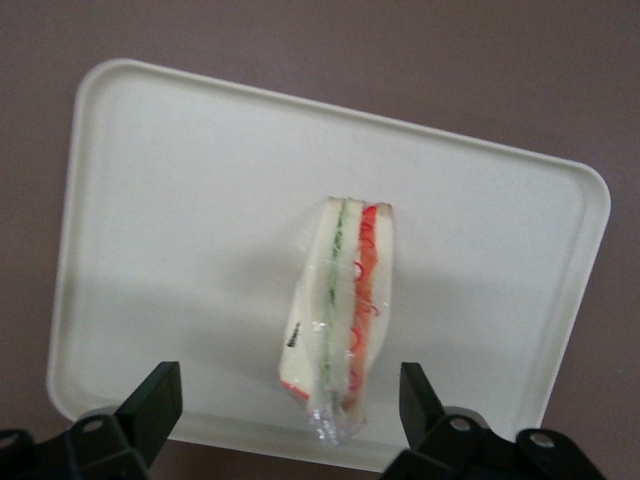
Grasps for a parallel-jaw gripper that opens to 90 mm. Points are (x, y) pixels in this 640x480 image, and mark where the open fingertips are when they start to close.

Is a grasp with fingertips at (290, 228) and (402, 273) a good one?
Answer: No

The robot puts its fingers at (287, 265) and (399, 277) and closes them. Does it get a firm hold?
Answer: Yes

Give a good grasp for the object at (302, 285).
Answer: [[274, 302], [397, 329]]

